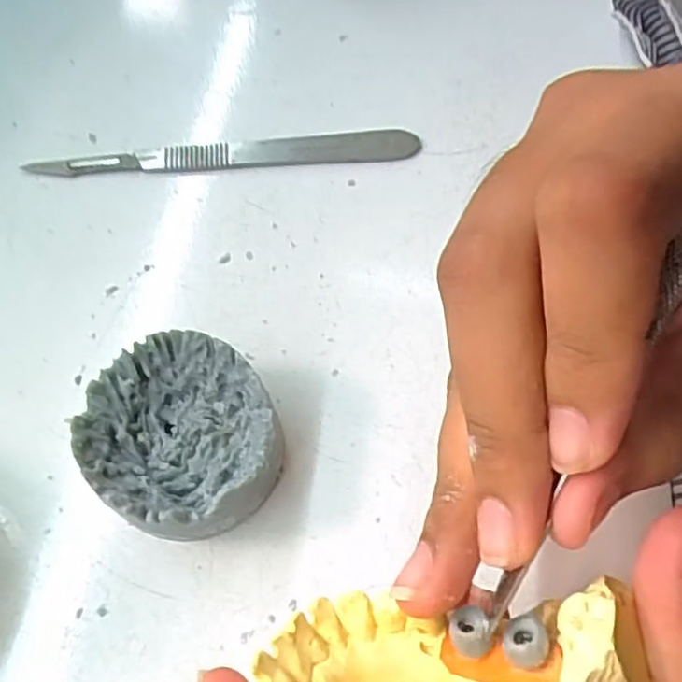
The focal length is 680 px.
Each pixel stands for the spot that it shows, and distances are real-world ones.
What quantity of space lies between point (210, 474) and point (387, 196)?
0.114 meters

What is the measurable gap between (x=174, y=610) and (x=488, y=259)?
131 millimetres

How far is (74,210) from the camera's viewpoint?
0.769 ft

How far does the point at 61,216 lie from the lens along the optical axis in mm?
233

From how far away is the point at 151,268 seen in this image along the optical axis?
22.5 centimetres

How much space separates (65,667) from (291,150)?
176mm

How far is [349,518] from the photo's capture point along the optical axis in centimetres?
19.1

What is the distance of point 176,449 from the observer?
188 mm

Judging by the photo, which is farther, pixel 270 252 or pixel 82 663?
pixel 270 252

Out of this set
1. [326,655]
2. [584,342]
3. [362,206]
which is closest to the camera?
[584,342]

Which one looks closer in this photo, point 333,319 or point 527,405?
point 527,405

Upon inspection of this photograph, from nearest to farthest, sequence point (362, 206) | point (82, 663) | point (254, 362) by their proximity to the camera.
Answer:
point (82, 663) < point (254, 362) < point (362, 206)

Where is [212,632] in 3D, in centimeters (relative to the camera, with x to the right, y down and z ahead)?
(-3.4, 7.6, 17.7)

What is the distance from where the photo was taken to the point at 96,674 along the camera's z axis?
17.3 cm

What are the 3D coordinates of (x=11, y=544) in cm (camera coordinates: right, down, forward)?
(-9.1, 5.6, 18.6)

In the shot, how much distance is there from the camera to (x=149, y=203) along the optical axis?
0.236 meters

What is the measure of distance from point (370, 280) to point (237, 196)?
0.057 meters

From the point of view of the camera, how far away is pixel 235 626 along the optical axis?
0.178 metres

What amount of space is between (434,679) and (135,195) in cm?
18.4

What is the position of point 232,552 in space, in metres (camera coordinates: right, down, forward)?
(-0.030, 0.058, 0.186)

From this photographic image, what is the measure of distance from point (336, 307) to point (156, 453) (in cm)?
7.3

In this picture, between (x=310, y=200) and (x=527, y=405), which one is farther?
(x=310, y=200)

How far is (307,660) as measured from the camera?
0.118 m
